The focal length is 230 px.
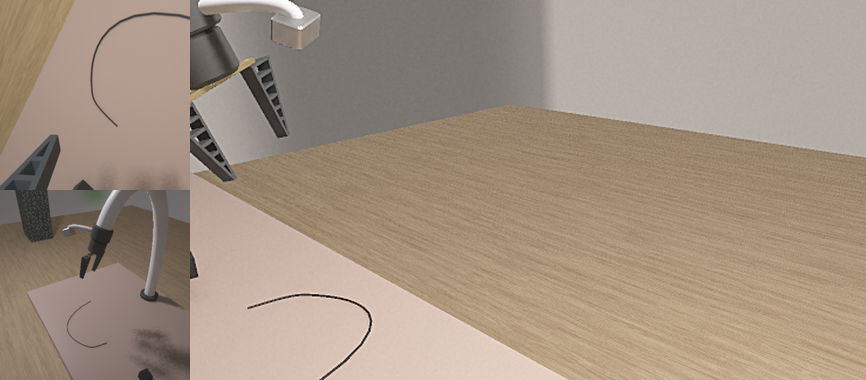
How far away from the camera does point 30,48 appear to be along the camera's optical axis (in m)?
1.516

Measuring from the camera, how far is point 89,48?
1.279ft

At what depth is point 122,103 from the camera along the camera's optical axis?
402 millimetres

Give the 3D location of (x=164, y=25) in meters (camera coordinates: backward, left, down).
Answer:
(-0.331, -0.102, -0.103)

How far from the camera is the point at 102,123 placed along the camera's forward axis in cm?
43.2

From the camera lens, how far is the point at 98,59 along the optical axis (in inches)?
15.37

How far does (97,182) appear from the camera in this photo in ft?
1.607

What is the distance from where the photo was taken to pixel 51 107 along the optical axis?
0.465 metres

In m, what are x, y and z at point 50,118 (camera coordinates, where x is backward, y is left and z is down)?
(-0.475, 0.087, 0.047)

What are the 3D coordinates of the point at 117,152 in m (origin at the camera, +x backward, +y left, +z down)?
(-0.443, -0.044, 0.112)

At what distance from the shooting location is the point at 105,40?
37.4cm

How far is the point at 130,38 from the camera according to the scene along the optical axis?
14.06 inches
